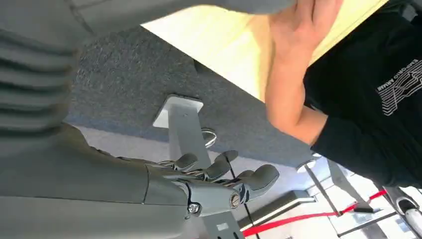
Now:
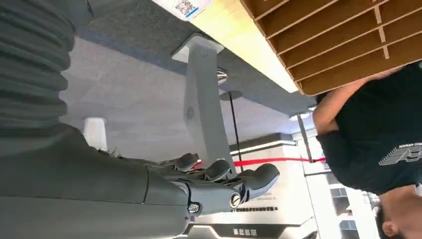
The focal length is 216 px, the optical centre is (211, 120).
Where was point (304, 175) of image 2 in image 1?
[338, 235]
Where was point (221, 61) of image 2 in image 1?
[205, 121]
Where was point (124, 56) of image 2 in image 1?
[103, 133]
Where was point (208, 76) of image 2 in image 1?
[192, 135]
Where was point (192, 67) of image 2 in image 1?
[173, 129]
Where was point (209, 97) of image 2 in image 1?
[195, 155]
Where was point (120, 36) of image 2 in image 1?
[95, 112]
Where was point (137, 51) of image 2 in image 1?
[115, 124]
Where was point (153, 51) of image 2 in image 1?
[132, 121]
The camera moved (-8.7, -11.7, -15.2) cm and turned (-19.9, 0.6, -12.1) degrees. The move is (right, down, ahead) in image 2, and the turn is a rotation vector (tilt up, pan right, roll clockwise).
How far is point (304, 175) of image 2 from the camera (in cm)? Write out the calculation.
Match in image 1: (338, 235)
Lens distortion: small
Corrected for the turn = (338, 235) rotated by (19.9, -0.6, 12.1) degrees = (303, 171)
Parallax in y = 171 − 175 = -4 px, too small to triangulate
Depth ≈ 542.2 cm
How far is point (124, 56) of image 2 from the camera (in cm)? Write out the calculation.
Match in image 1: (103, 133)
Lens distortion: small
Corrected for the turn = (103, 133) rotated by (19.9, -0.6, 12.1) degrees = (101, 31)
Parallax in y = 31 − 56 = -25 px
Pixels from centre = 31 − 120 = -89 px
Depth = (focal length × move down − pixels from centre × move ahead) / parallax = (216 × (-11.7) − (-89) × (-15.2)) / (-25) = (-2527.2 − 1352.8) / (-25) = -3880 / (-25) = 155.2 cm
